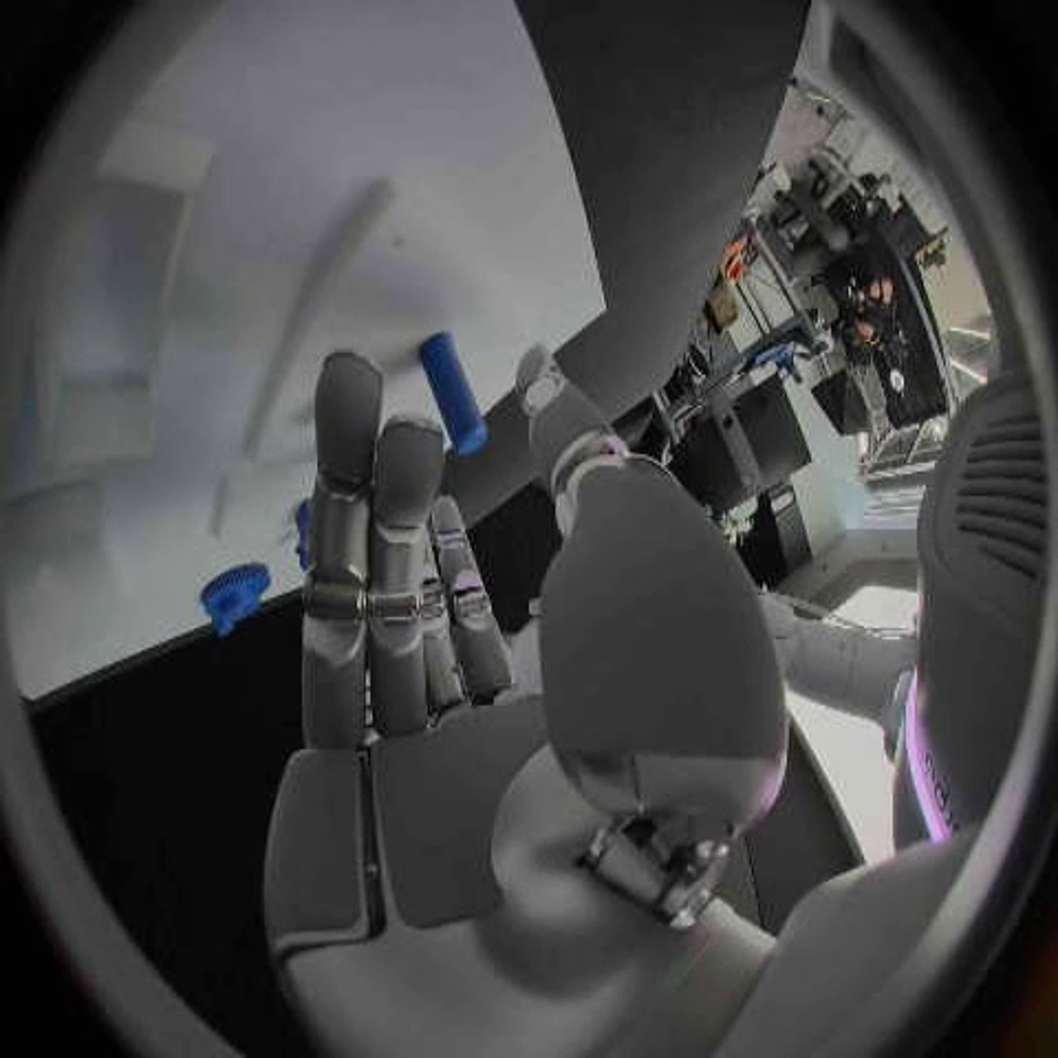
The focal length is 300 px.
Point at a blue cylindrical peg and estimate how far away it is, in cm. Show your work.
Location: (455, 391)
Edges: (433, 337), (474, 453)
Size in pixels = √((474 - 433)² + (453 - 337)²) = 123 px
Physical size ≈ 4.6 cm
Distance = focal length × physical size / size in pixels = 300 × 4.6 / 123 = 11.2 cm
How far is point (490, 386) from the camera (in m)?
0.190
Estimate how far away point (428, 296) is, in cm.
9.7
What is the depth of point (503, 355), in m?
0.166
